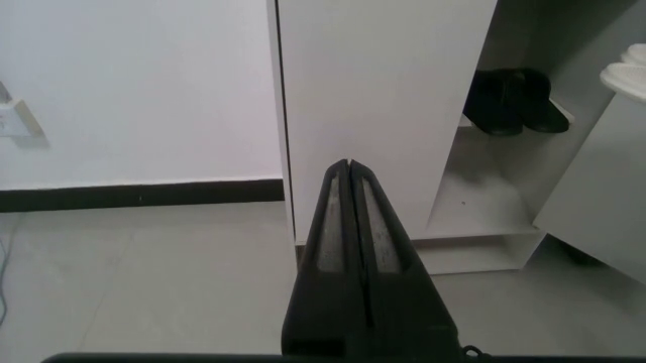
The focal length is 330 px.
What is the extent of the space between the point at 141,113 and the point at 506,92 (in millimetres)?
746

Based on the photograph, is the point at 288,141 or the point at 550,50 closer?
the point at 288,141

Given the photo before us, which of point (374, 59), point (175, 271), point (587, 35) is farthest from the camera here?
point (175, 271)

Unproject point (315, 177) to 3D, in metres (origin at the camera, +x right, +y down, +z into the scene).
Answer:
(-0.010, -0.012, 0.514)

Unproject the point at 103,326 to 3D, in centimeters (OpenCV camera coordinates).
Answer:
(-44.4, 28.7, 66.7)

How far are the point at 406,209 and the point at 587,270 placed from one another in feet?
1.763

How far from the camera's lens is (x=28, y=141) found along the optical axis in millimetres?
754

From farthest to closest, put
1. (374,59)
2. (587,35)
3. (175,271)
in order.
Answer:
(175,271) > (587,35) > (374,59)

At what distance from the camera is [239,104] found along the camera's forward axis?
732mm

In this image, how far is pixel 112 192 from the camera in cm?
85.3

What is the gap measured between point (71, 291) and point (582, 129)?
105.6 cm

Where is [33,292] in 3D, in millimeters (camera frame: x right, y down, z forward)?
(-635, 238, 725)

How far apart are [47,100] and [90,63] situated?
142 millimetres

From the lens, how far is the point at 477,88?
611 mm

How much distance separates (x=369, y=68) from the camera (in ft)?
1.347

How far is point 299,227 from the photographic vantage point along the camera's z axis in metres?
0.585

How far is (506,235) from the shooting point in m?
0.777

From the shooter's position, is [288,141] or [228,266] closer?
[288,141]

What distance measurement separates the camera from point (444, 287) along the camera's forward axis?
0.729 metres

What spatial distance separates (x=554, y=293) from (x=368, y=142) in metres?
0.595

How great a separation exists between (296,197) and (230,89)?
1.060 feet

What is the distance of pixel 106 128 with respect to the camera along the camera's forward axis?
749 millimetres

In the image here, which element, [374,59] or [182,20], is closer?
[374,59]
